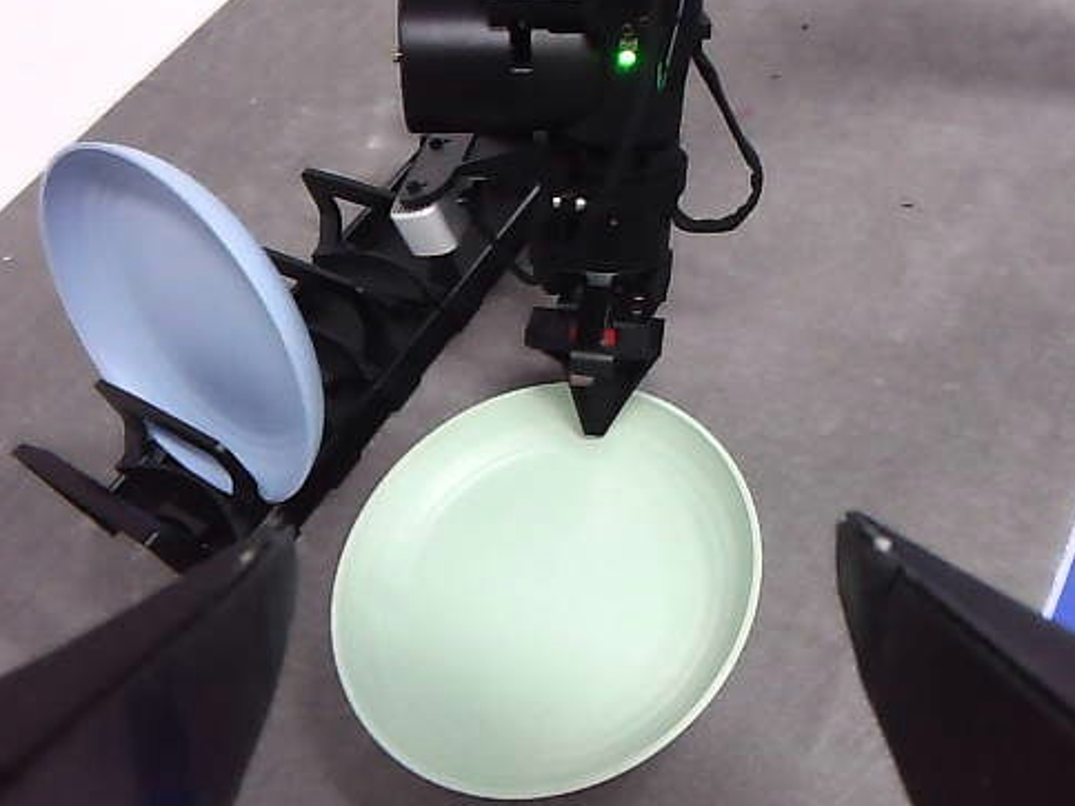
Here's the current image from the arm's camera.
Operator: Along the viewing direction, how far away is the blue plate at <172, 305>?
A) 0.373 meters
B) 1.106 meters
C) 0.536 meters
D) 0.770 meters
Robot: C)
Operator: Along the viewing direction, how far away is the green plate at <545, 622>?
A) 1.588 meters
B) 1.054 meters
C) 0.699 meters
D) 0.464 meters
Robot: D)
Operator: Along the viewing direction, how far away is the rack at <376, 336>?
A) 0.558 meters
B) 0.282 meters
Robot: A)
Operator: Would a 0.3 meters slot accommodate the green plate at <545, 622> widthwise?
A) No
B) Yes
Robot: B)
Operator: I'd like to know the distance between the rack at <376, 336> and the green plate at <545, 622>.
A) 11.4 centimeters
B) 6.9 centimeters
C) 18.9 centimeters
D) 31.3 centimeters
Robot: C)
